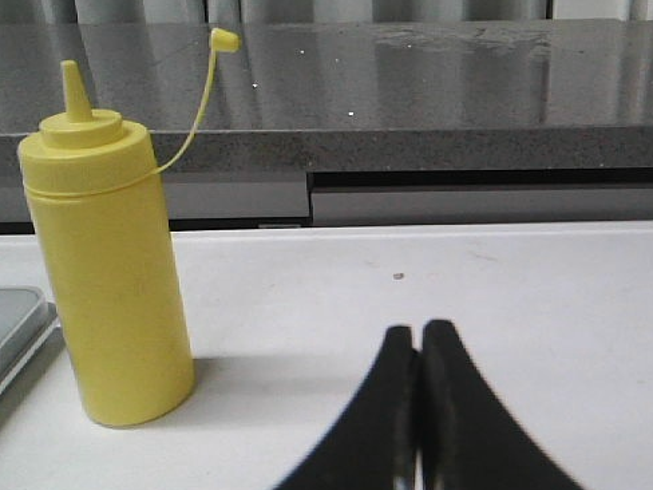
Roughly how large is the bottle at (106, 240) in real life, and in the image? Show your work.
Real span ~ 19.7 cm
Edge pixels: (62, 63), (151, 418)
Span in the image = sqrt((151 - 62)**2 + (418 - 63)**2) = 366 px
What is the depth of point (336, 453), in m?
0.07
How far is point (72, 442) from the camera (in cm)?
36.2
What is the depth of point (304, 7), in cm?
118.9
